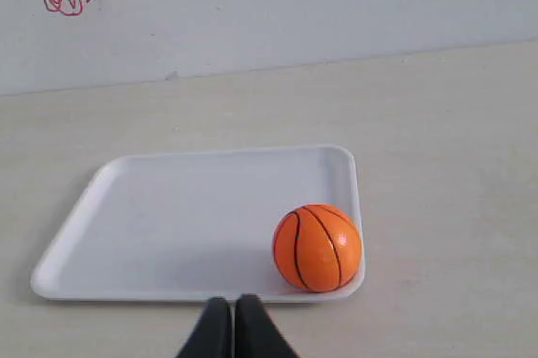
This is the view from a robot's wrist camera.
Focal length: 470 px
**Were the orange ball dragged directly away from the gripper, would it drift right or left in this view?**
Right.

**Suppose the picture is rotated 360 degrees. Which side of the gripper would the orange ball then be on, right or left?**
Right.

